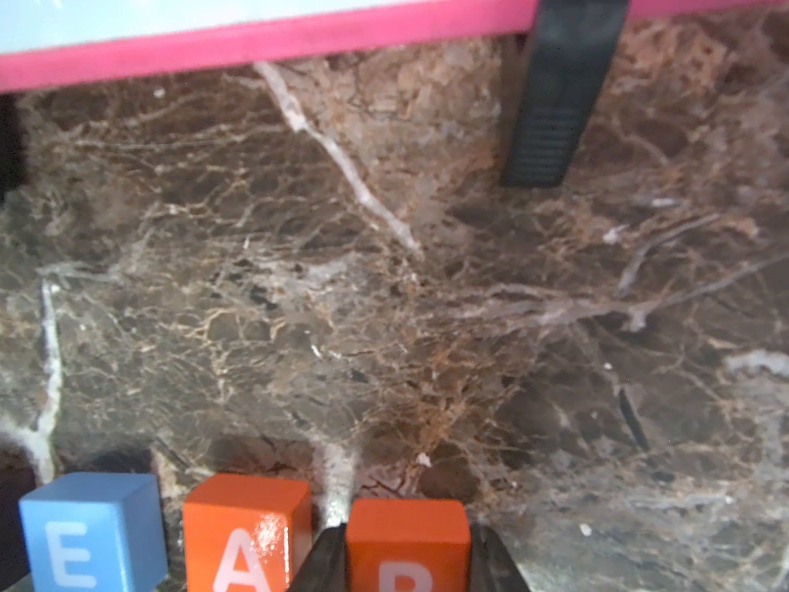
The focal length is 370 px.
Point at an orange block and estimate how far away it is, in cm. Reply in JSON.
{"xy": [407, 538], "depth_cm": 8.3}
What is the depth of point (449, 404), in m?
0.098
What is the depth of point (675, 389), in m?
0.092
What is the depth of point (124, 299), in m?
0.104
